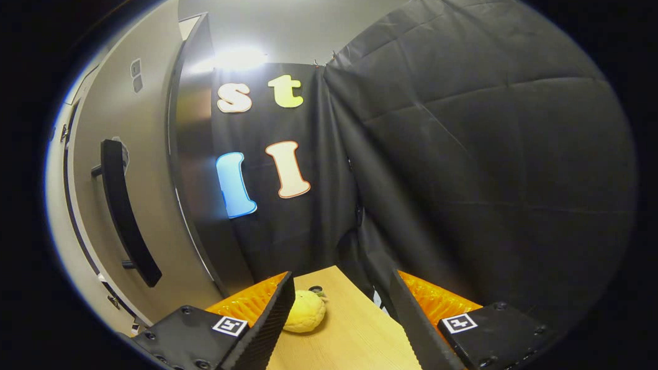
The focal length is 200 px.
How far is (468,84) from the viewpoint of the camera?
409 mm

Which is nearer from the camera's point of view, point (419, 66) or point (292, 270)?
point (419, 66)

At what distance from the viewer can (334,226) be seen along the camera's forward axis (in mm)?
1038

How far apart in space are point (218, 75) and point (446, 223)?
1.348 m

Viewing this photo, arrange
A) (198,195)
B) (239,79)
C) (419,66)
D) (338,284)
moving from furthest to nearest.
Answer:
1. (239,79)
2. (338,284)
3. (419,66)
4. (198,195)

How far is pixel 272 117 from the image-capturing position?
3.221ft

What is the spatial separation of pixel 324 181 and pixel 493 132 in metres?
0.838

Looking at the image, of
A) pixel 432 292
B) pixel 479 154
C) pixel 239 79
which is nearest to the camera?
pixel 432 292

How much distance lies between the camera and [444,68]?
18.02 inches

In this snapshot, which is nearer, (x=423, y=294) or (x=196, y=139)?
(x=423, y=294)

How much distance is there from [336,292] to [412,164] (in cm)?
61.8

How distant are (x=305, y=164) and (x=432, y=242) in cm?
74.3

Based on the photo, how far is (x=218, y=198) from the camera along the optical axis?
0.520m

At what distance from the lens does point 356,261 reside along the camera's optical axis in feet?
3.391

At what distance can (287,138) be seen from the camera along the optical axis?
1009 millimetres

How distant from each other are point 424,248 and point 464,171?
1.253 ft

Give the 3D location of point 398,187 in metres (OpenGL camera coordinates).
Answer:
(0.291, -0.012, -0.790)

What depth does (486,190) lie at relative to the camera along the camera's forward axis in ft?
1.447

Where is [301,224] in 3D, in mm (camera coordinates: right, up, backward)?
(-137, -224, -971)

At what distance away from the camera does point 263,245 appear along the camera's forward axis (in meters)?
0.855

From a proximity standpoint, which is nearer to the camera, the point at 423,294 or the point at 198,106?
the point at 423,294

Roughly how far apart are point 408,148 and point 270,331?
728mm

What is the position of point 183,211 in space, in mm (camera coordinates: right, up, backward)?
(-253, -49, -272)
